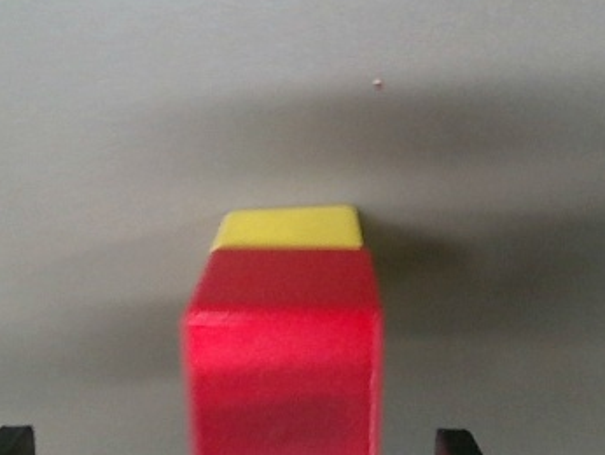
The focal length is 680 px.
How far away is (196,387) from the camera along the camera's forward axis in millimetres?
176

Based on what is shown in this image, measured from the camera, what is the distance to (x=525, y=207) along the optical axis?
0.26 metres

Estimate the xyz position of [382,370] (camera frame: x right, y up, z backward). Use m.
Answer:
(0.032, -0.058, -0.283)

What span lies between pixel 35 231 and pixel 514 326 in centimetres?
19.4

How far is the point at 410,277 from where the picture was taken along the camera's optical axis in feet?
0.88

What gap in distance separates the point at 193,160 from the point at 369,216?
7.1cm

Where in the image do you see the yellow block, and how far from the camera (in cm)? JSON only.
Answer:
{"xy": [284, 228], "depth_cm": 24.2}

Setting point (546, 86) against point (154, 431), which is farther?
point (154, 431)

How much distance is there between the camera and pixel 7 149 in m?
0.25

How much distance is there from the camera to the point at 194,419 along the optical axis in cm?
17.9

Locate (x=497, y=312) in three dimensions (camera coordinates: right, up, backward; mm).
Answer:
(77, -33, -274)

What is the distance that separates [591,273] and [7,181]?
23.0 centimetres

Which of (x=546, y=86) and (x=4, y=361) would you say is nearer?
(x=546, y=86)

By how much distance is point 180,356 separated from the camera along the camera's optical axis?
0.28 meters

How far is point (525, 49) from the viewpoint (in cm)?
24.1

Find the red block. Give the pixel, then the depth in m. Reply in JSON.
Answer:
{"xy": [284, 364], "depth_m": 0.174}

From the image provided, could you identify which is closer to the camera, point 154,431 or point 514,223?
point 514,223

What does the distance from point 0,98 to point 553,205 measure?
0.21m

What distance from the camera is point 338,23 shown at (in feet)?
0.78
